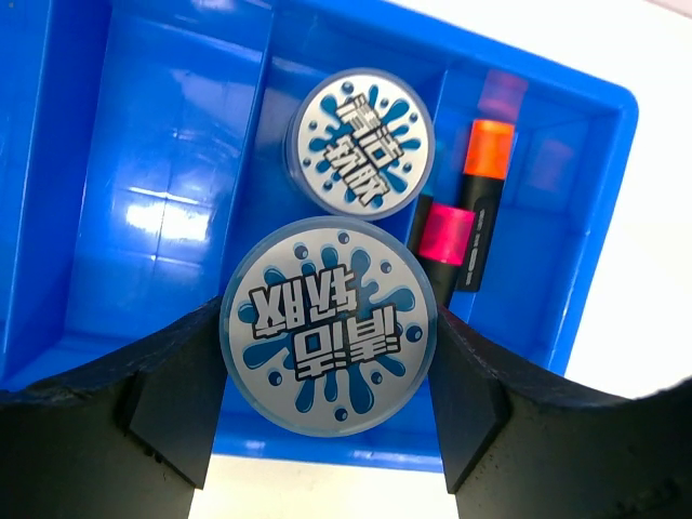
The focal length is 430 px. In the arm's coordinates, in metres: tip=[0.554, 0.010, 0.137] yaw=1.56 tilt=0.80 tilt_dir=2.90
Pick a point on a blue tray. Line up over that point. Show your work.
Blue tray: at (147, 110)
Where the gripper would land: (328, 310)
Offset right in the image ≈ -0.077 m
Offset up in the image ≈ 0.088 m
Image right, in the arm's axes = (cos(yaw), sin(yaw)) = (cos(1.56), sin(1.56)) = (0.011, 1.000)
Image up, in the arm's axes = (-sin(yaw), cos(yaw)) = (-1.000, 0.011)
Move = offset right × image right + offset up × image up = -0.077 × (0.011, 1.000) + 0.088 × (-1.000, 0.011) = (-0.089, -0.076) m
New position = tip + move = (0.554, 0.010) + (-0.089, -0.076) = (0.465, -0.066) m
Length of the move = √((-0.089)² + (-0.076)²) = 0.117 m
Lined up already (within 0.02 m)? 0.117 ≥ 0.02, so no
